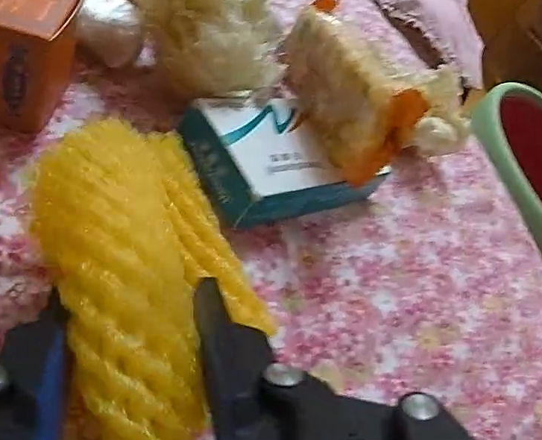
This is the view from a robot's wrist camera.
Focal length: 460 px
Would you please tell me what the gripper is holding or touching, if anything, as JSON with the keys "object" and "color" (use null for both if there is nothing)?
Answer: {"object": "foam mesh sleeve", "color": "yellow"}
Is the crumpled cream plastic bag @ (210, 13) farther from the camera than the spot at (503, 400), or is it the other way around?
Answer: The spot at (503, 400) lies farther out.
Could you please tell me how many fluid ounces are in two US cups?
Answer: 16 US fluid ounces
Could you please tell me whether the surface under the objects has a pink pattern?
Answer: Yes, the surface has a pink and white pattern.
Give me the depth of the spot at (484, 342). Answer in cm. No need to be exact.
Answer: Roughly 20 centimetres.
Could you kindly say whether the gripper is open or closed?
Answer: Partly open, with its jaws apart
